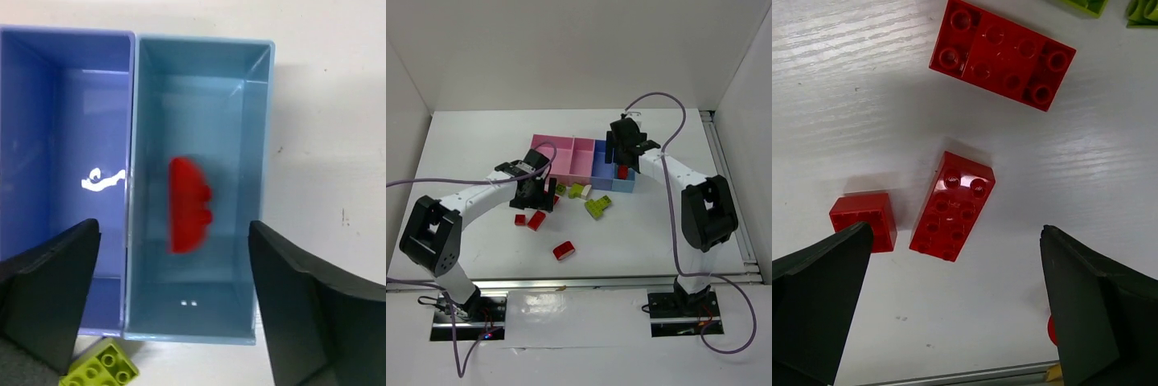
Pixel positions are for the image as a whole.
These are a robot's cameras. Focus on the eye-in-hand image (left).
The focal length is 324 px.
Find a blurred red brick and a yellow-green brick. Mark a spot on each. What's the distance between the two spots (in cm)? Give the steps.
Blurred red brick: pixel (188, 205), depth ≈ 22.5 cm
Yellow-green brick: pixel (102, 367), depth ≈ 22.9 cm
Gap in the image plane ≈ 13.1 cm
Depth gap = 22.9 − 22.5 = 0.4 cm
Distance = √(gap in the image plane² + depth gap²) = √(13.1² + 0.4²) = 13.1 cm
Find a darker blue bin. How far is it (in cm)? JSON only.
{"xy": [63, 106], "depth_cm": 24.1}
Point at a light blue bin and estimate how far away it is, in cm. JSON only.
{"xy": [203, 44], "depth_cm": 17.6}
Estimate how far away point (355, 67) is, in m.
0.242
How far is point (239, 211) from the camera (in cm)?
23.1
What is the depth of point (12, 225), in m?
0.197
